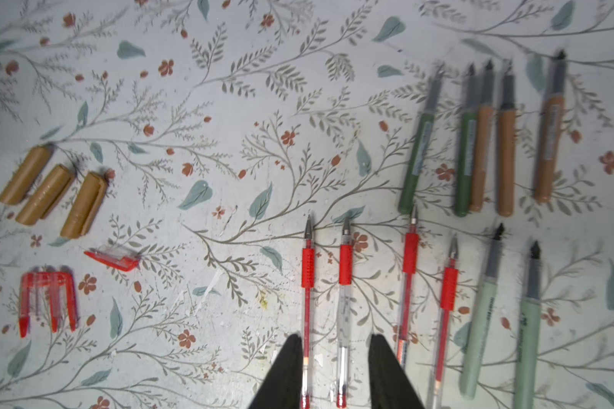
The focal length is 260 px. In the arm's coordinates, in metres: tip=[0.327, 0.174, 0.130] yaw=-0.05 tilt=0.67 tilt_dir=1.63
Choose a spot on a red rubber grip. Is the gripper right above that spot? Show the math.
Red rubber grip: pixel (347, 250)
Where the gripper would land: (353, 301)
Gap right in the image ≈ -0.004 m
Gap up in the image ≈ 0.038 m
Image right, in the arm's axes = (cos(yaw), sin(yaw)) = (cos(-0.05), sin(-0.05)) = (0.999, -0.050)
Image up, in the arm's axes = (-sin(yaw), cos(yaw)) = (0.050, 0.999)
Move = gap right · image right + gap up · image up = -0.004 · (0.999, -0.050) + 0.038 · (0.050, 0.999) = (-0.002, 0.038) m
New position = tip + move = (0.327, 0.174) + (-0.002, 0.038) = (0.325, 0.212) m
Length of the move = √((-0.002)² + 0.038²) = 0.038 m
Lined up (within 0.02 m)? 0.038 ≥ 0.02, so no
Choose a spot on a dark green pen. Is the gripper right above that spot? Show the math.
Dark green pen: pixel (423, 133)
Where the gripper would land: (353, 301)
Gap right in the image ≈ 0.059 m
Gap up in the image ≈ 0.126 m
Image right, in the arm's axes = (cos(yaw), sin(yaw)) = (cos(-0.05), sin(-0.05)) = (0.999, -0.050)
Image up, in the arm's axes = (-sin(yaw), cos(yaw)) = (0.050, 0.999)
Move = gap right · image right + gap up · image up = 0.059 · (0.999, -0.050) + 0.126 · (0.050, 0.999) = (0.065, 0.123) m
New position = tip + move = (0.327, 0.174) + (0.065, 0.123) = (0.392, 0.297) m
Length of the move = √(0.065² + 0.123²) = 0.139 m
Lined up (within 0.02 m)? 0.139 ≥ 0.02, so no
